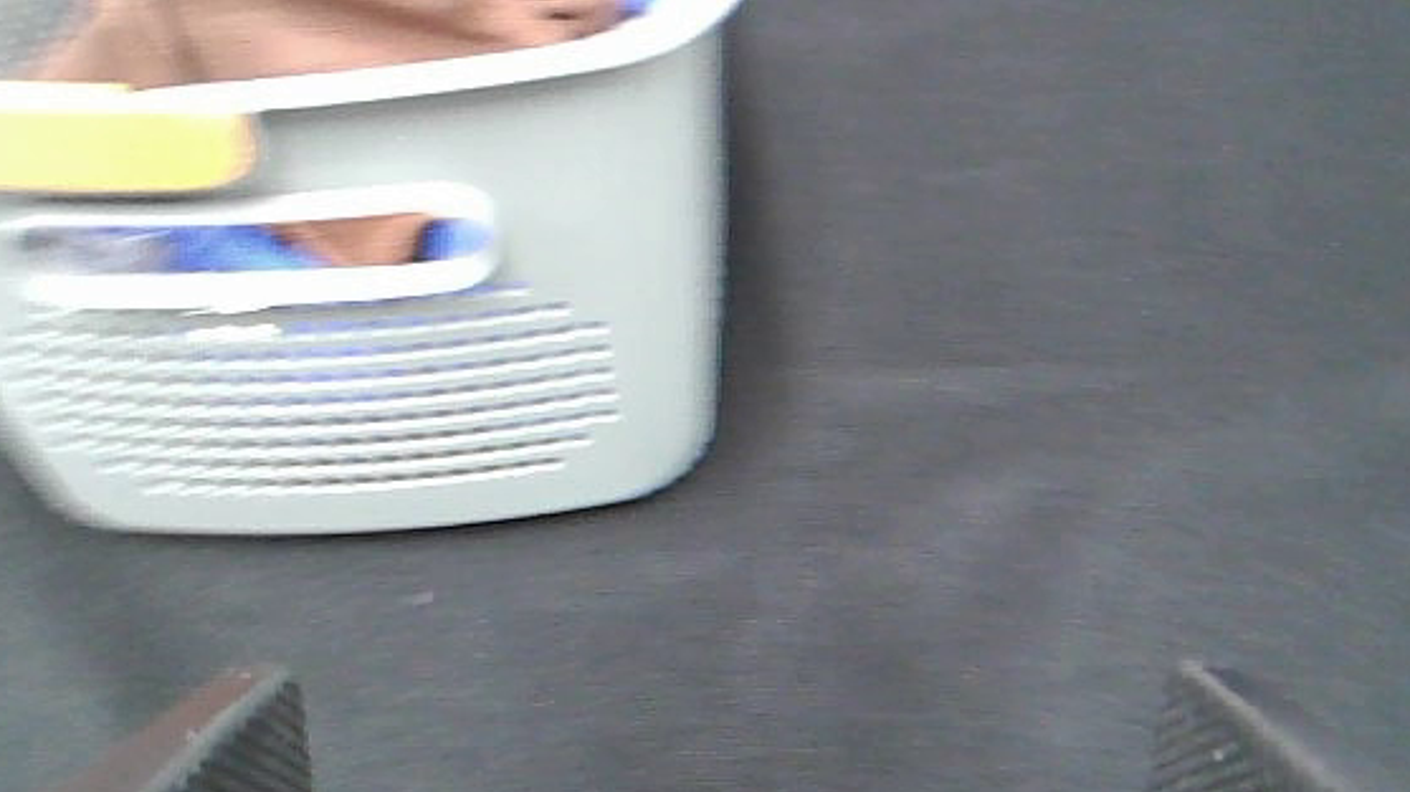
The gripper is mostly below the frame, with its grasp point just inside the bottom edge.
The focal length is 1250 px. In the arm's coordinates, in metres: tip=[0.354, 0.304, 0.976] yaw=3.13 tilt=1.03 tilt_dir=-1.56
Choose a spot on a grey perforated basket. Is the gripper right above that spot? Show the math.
Grey perforated basket: pixel (360, 380)
Where the gripper would land: below the picture
Gap right in the picture ≈ -0.113 m
Gap up in the picture ≈ 0.193 m
Picture right, in the arm's axes = (cos(yaw), sin(yaw)) = (cos(3.13), sin(3.13)) = (-1.000, 0.012)
Picture up, in the arm's axes = (-sin(yaw), cos(yaw)) = (-0.012, -1.000)
Move = gap right × picture right + gap up × picture up = -0.113 × (-1.000, 0.012) + 0.193 × (-0.012, -1.000) = (0.111, -0.194) m
New position = tip + move = (0.354, 0.304) + (0.111, -0.194) = (0.465, 0.110) m
Distance to move = √(0.111² + (-0.194)²) = 0.224 m
Lined up (within 0.02 m)? 0.224 ≥ 0.02, so no
